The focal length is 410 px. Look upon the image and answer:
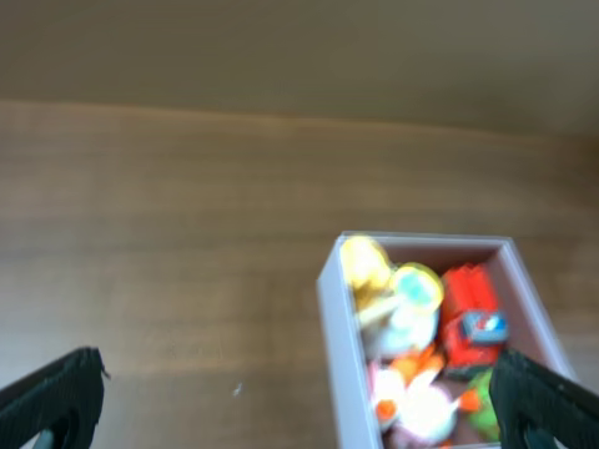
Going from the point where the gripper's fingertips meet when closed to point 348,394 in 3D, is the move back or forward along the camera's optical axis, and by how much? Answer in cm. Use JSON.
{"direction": "forward", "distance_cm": 24.8}

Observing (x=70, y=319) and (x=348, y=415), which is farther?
(x=70, y=319)

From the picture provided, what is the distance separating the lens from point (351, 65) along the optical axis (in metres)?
0.56

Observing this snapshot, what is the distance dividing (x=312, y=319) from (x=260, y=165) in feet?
0.75

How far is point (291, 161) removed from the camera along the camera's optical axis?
56.6 cm

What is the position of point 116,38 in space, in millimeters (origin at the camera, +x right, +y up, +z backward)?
(-223, 227, -491)

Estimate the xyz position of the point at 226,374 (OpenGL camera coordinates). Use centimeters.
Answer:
(-6.9, -14.2, -38.2)

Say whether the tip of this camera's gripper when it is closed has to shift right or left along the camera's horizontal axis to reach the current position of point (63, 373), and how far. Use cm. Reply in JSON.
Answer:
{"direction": "left", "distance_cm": 4.6}

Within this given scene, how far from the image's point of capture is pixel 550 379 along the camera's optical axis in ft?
0.25

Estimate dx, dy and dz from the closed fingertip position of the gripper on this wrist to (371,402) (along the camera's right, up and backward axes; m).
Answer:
(0.060, -0.113, -0.238)

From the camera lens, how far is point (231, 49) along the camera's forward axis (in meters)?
0.52

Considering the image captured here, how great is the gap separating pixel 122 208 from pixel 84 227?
0.05 meters

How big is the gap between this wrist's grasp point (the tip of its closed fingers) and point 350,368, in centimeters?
26.1

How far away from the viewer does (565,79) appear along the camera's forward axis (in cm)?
62.9

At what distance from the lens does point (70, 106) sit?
55.1 cm

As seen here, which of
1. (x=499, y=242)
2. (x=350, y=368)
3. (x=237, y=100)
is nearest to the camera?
(x=350, y=368)

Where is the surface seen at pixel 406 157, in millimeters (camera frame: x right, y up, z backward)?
(162, 101, -615)

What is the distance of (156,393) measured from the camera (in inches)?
14.24

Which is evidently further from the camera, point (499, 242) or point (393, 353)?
point (499, 242)

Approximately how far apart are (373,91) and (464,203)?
0.21 m

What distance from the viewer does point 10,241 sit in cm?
42.1

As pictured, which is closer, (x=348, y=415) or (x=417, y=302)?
(x=348, y=415)

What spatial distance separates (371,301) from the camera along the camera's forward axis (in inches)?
14.68

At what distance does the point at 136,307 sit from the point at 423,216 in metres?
0.37

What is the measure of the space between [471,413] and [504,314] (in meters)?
0.11

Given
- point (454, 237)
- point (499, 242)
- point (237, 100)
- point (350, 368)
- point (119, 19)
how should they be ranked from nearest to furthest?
point (350, 368)
point (499, 242)
point (119, 19)
point (454, 237)
point (237, 100)

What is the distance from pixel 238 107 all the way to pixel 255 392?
1.312ft
